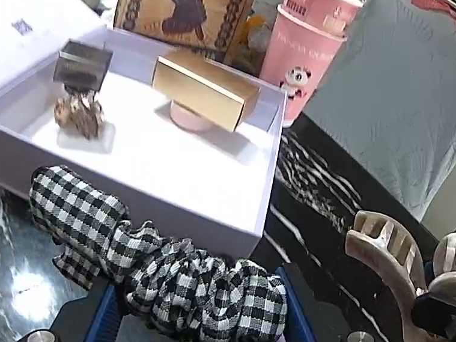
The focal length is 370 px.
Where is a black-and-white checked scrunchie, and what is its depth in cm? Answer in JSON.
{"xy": [162, 278], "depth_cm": 9.7}
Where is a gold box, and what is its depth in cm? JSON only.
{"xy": [203, 89], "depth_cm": 34.7}
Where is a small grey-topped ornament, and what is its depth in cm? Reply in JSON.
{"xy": [81, 95], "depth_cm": 31.1}
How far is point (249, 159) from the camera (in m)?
0.373
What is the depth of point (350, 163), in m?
0.434
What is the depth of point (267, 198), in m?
0.251
